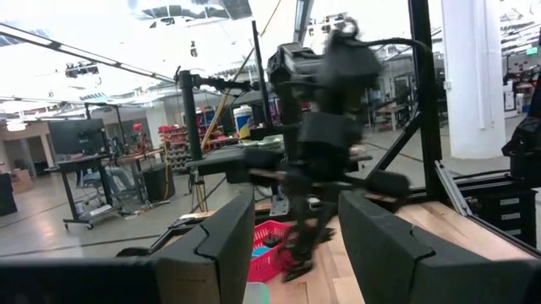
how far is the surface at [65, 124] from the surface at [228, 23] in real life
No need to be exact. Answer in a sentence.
Between the surface at [228, 23] and the surface at [65, 124], the distance is 8 ft.
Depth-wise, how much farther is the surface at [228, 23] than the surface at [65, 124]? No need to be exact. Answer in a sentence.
In this image, the surface at [228, 23] is behind the surface at [65, 124] by roughly 3 ft.
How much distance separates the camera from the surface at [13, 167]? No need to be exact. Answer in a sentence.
The distance from the camera to the surface at [13, 167] is 14 ft.
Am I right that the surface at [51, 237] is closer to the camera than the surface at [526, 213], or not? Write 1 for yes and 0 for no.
0
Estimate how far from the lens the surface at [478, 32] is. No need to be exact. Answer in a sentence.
From the viewpoint of this photo, the surface at [478, 32] is 9 ft away.
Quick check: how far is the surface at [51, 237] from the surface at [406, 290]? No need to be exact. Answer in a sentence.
Measured point to point, the surface at [51, 237] and the surface at [406, 290] are 12 ft apart.
